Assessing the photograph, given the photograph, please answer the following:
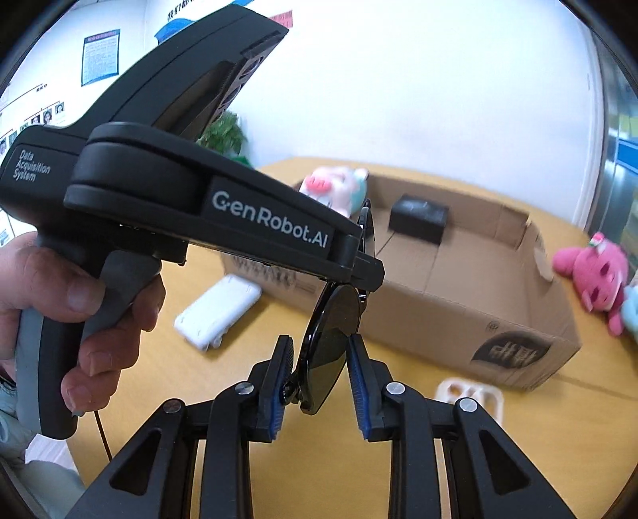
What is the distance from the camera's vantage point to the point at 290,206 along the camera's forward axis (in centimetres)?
6.3

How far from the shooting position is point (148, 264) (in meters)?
0.08

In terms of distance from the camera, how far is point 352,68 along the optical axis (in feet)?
2.35

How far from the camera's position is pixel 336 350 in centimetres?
12.8

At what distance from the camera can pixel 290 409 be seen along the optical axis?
197 millimetres

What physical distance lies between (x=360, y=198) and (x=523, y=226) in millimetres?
339

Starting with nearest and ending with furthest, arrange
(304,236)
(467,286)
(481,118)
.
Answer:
1. (304,236)
2. (467,286)
3. (481,118)

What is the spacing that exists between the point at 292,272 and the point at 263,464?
0.20m

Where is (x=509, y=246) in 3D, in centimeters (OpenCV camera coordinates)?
(38.0, -6.1, 38.5)

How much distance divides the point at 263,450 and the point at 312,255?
0.600ft

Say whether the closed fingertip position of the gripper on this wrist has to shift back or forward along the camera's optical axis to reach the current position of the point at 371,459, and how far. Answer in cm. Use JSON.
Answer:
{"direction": "forward", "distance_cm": 2.7}

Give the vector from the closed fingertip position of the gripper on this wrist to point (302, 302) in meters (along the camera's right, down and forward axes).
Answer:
(-0.021, -0.006, 0.163)

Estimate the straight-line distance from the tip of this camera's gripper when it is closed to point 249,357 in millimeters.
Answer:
143

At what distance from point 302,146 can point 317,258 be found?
3.819ft

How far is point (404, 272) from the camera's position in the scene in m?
0.34

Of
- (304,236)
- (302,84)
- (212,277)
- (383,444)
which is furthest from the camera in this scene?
(302,84)

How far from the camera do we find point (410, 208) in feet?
1.35

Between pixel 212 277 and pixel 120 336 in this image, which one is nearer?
pixel 120 336

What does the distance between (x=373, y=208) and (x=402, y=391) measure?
48.7cm

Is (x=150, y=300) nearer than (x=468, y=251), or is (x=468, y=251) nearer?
(x=150, y=300)

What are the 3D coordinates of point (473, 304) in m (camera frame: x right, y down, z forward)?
(0.202, 0.036, 0.277)

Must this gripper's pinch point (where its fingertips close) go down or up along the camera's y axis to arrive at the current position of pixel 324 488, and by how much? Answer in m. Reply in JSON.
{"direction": "down", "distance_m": 0.126}

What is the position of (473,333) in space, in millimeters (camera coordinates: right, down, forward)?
(134, 50, 183)

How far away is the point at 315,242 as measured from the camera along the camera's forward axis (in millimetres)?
72

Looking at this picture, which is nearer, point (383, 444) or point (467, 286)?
point (383, 444)

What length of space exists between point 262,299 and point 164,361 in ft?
0.49

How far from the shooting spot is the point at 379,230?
1.434 ft
